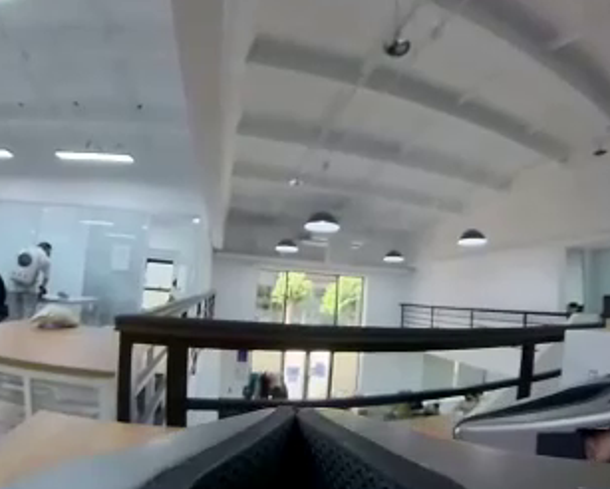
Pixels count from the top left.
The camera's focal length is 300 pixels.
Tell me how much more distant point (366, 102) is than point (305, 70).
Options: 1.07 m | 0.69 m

0.69 m

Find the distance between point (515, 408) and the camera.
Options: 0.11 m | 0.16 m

0.16 m

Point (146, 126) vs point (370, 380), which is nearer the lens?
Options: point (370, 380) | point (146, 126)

point (146, 126)

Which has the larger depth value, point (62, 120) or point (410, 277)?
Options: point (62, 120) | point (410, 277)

point (410, 277)

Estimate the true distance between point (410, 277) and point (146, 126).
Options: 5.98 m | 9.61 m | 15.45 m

5.98 m

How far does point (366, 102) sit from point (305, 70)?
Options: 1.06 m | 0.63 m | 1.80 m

1.06 m

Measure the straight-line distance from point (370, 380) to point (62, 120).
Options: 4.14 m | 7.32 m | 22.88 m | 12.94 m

7.32 m

